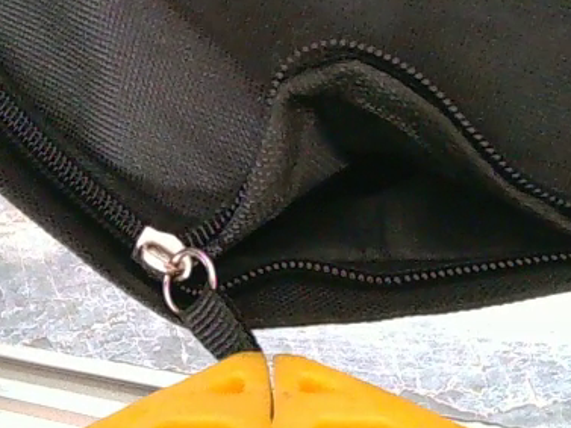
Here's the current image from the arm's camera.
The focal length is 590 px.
> Which is further off, pixel column 332, row 419 or pixel column 418, row 291?
pixel column 418, row 291
> Which lies at a shorter distance from the camera: pixel column 541, row 195 or pixel column 12, row 427?
pixel column 541, row 195
> Give me the depth of pixel column 546, row 97. Measure in m.
0.136
